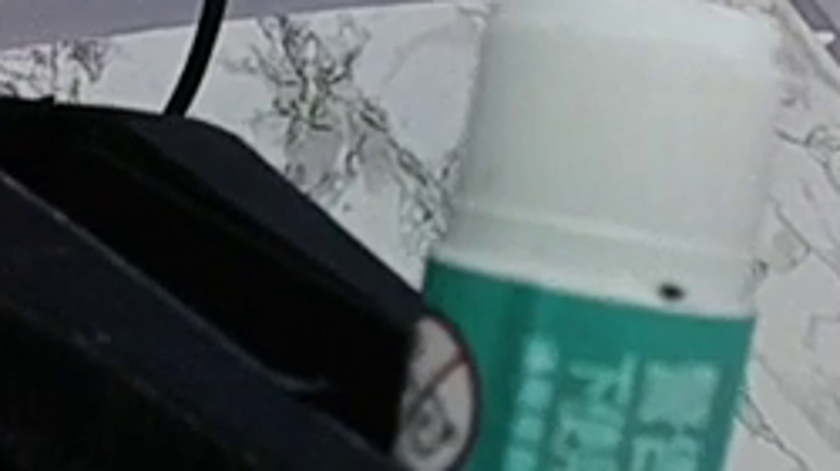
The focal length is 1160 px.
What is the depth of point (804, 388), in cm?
55.9
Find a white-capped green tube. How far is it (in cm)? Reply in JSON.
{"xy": [582, 348], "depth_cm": 5.8}
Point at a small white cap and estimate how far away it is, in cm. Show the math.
Pixel: (626, 95)
Opposite edges: (475, 105), (771, 149)
Apparent size = √((771 - 475)² + (149 - 105)²) = 299 px
Real size ≈ 1.6 cm
Depth = focal length · real size / apparent size = 1160 · 1.6 / 299 = 6.2 cm
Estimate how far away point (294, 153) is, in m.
0.598
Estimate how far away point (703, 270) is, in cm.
5.9
